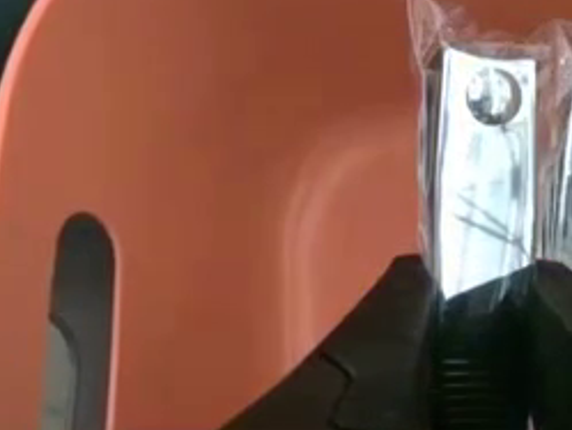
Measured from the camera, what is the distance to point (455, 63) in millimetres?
97

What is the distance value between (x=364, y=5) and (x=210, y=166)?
47mm

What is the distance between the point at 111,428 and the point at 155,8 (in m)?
0.07

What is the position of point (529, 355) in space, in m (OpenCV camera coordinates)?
(0.030, 0.018, 0.091)

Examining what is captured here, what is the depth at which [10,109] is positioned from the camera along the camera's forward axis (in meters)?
0.13

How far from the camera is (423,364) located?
0.251 feet

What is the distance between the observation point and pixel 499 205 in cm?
9.3

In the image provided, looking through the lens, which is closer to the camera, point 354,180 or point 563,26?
point 563,26

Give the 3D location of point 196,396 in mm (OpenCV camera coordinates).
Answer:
(-17, 35, 152)

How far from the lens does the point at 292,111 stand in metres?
0.17

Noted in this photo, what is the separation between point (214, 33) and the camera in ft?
0.48

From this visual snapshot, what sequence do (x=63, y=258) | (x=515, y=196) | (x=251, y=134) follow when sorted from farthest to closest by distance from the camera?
(x=251, y=134) > (x=63, y=258) > (x=515, y=196)

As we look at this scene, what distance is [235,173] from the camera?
0.17 m

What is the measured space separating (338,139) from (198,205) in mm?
40

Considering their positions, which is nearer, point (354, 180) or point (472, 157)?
point (472, 157)

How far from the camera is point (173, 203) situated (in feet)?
0.50

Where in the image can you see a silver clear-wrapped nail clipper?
[481, 180]
